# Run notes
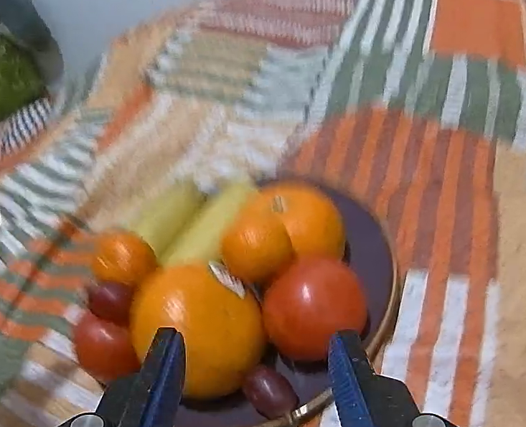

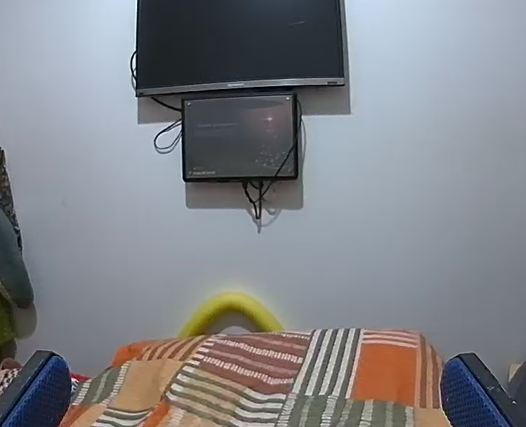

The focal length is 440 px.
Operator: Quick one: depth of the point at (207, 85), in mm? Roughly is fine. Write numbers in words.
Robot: one thousand four hundred thirty-seven millimetres
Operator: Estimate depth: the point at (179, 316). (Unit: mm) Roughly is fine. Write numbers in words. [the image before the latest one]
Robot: one hundred ninety-two millimetres
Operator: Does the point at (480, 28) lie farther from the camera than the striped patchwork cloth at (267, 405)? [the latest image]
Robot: yes
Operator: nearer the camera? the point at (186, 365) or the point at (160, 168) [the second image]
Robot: the point at (186, 365)
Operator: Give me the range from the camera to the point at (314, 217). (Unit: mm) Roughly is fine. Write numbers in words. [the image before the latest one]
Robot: two hundred thirty-eight millimetres
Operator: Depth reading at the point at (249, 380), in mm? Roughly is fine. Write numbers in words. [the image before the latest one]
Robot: one hundred ninety-seven millimetres
